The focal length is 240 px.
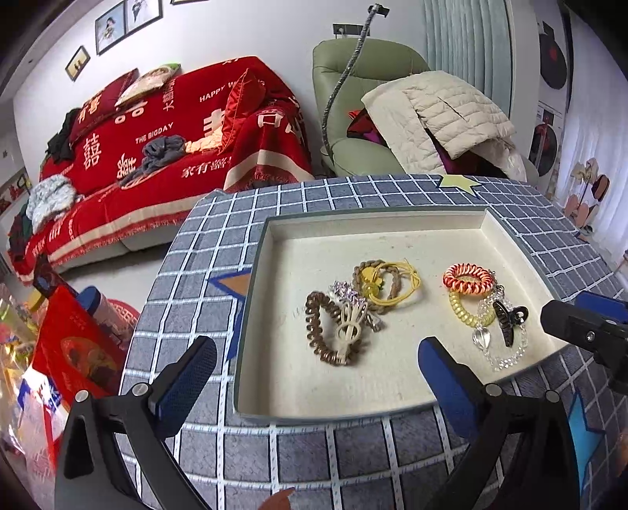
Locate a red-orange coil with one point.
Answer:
(469,278)

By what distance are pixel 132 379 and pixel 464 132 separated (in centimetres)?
81.2

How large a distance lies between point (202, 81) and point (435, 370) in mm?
1683

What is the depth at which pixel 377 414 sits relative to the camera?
0.118 metres

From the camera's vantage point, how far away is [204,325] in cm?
20.9

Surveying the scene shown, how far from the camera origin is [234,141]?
88.9cm

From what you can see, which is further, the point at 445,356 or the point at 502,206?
the point at 502,206

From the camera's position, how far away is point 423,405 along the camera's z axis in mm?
121

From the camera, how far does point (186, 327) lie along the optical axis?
8.15 inches

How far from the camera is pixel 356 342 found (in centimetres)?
18.3

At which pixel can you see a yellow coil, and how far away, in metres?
[463,310], 0.185 metres

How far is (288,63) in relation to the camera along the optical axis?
1149 mm

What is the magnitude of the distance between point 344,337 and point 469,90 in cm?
90.4

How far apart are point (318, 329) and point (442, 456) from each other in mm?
137

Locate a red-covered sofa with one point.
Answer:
[157,137]

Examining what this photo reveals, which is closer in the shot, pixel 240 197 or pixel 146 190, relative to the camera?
pixel 240 197

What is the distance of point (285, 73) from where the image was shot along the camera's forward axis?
3.893 feet

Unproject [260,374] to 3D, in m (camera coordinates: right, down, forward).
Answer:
(-0.043, 0.080, 0.168)

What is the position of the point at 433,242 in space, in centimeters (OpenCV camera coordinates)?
(13.9, -3.1, 26.6)

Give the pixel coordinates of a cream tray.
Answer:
(275, 392)

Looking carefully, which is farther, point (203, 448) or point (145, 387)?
point (203, 448)

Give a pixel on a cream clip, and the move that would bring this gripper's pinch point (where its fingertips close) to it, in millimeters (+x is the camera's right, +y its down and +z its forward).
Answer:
(349, 333), offset (25, 13, 43)

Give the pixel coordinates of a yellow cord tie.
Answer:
(397,292)
